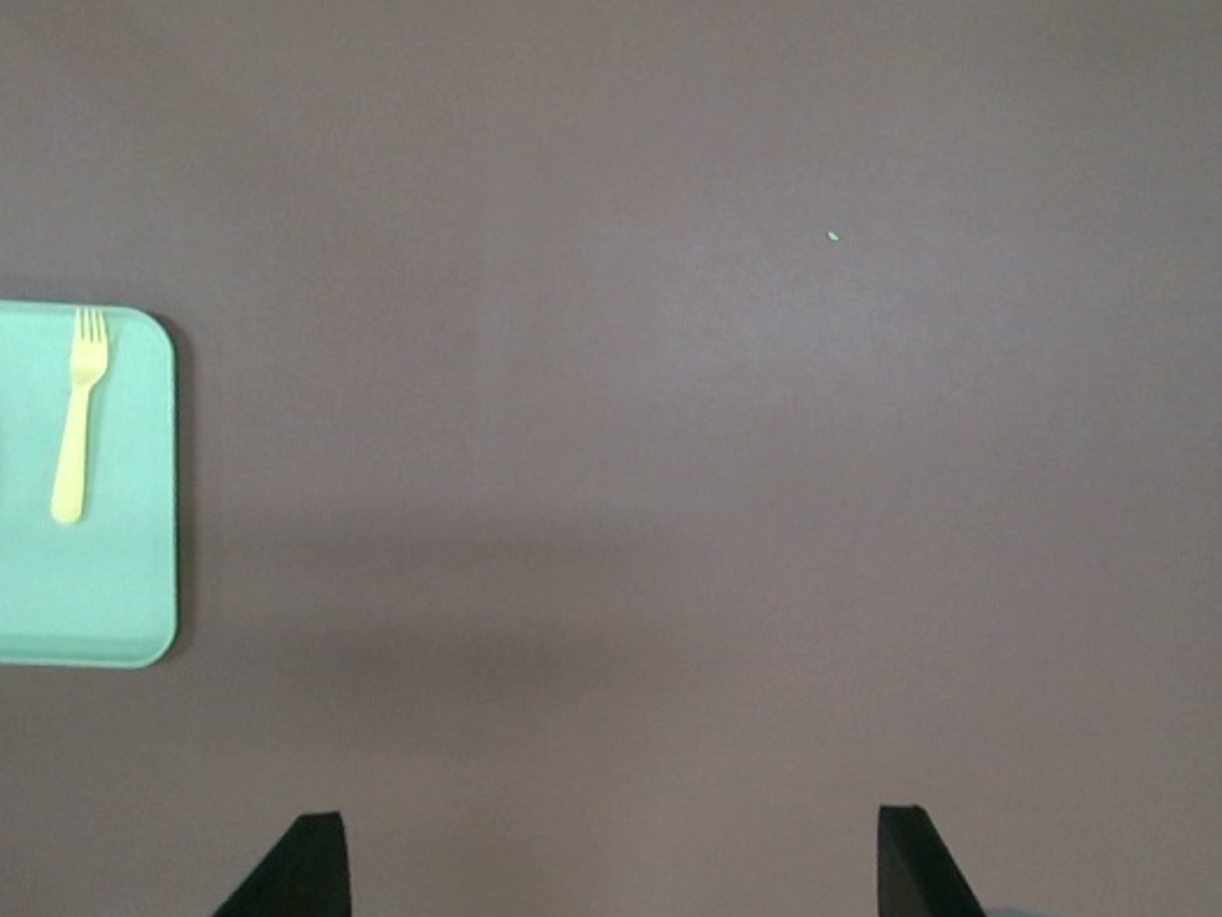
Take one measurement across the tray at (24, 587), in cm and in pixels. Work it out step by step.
Real size ~ 26.5 cm
Edge pixels: (50, 306), (50, 662)
Size in pixels = 662 - 306 = 356 px
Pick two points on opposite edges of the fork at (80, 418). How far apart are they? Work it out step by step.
Real size ~ 16.0 cm
Edge pixels: (67, 523), (95, 308)
Size in pixels = sqrt((95 - 67)**2 + (523 - 308)**2) = 217 px
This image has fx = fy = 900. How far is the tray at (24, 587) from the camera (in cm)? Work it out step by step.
Depth = focal length * real size / size in pixels = 900 * 26.5 / 356 = 67.0 cm
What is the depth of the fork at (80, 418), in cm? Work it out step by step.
Depth = focal length * real size / size in pixels = 900 * 16.0 / 217 = 66.4 cm
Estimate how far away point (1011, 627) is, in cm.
69.2
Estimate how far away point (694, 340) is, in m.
0.66
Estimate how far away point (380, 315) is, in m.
0.65
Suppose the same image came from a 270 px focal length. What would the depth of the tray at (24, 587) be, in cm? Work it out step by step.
Depth = focal length * real size / size in pixels = 270 * 26.5 / 356 = 20.1 cm
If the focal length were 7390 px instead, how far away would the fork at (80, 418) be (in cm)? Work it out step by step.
Depth = focal length * real size / size in pixels = 7390 * 16.0 / 217 = 544.9 cm
